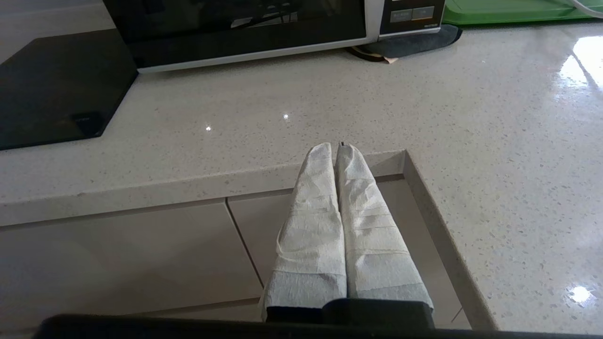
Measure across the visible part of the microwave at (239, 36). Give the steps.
True span: about 40.8 cm
Endpoints: (121, 36), (396, 36)
Apparent span = 396 - 121 = 275 px
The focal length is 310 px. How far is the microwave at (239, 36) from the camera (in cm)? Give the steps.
Depth = focal length * true span / apparent span = 310 * 40.8 / 275 = 46.0 cm
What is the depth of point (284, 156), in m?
0.352
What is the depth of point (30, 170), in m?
0.403
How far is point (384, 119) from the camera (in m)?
0.376
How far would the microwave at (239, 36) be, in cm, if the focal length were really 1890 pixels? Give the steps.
Depth = focal length * true span / apparent span = 1890 * 40.8 / 275 = 280.4 cm
